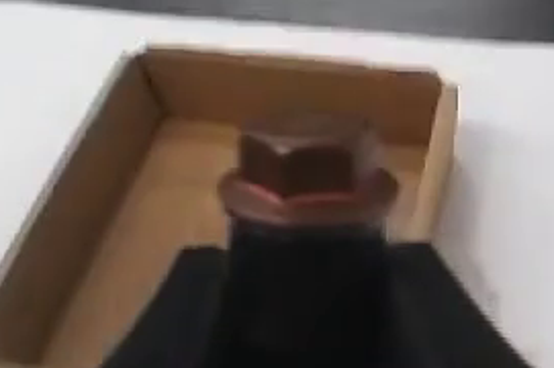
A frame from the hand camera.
The copper bolt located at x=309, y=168, compared to the cardboard box located at x=127, y=197, appears on the right side in the image.
Distance to the camera of the cardboard box located at x=127, y=197, compared with the copper bolt: farther.
